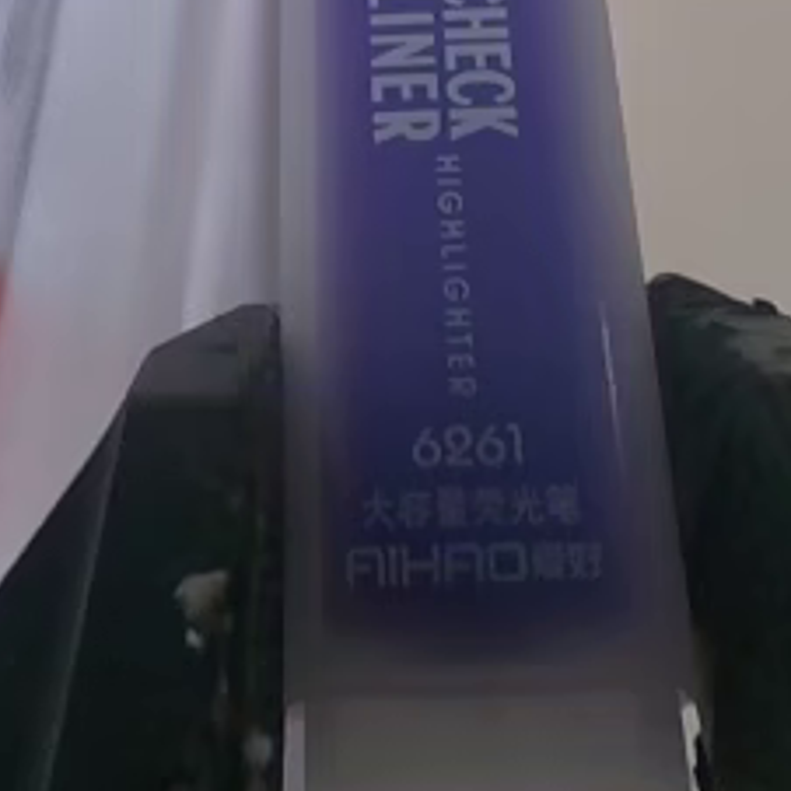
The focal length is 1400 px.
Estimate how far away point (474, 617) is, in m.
0.079
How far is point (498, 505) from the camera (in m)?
0.080
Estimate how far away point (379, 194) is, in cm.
8.8
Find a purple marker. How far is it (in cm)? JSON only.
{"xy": [484, 593], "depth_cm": 7.9}
